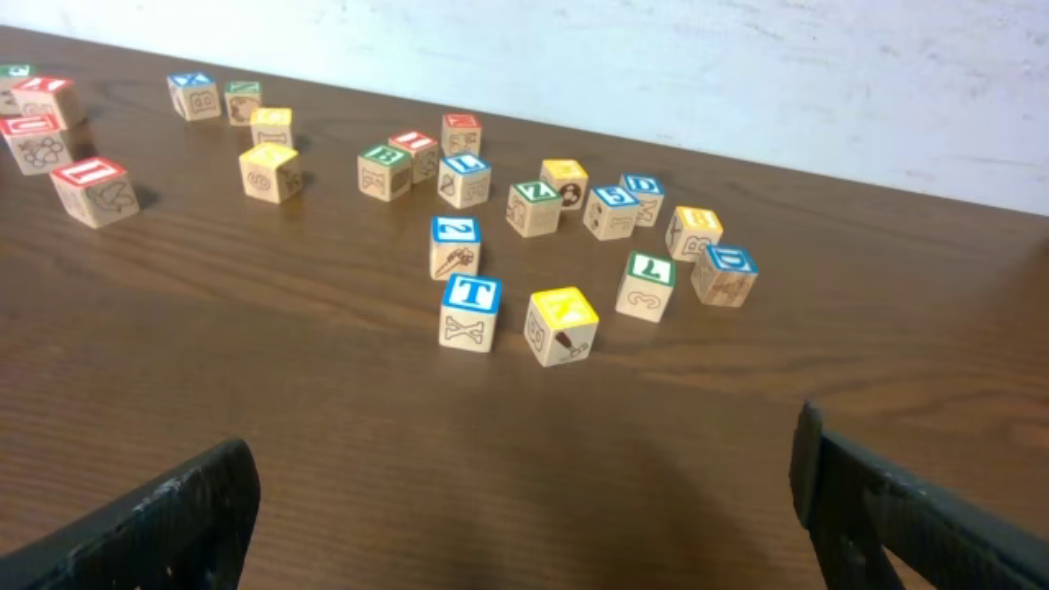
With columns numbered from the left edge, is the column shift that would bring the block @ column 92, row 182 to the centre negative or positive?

positive

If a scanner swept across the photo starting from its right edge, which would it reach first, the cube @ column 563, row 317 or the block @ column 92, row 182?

the cube

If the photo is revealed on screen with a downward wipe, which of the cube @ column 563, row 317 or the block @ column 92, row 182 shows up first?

the block

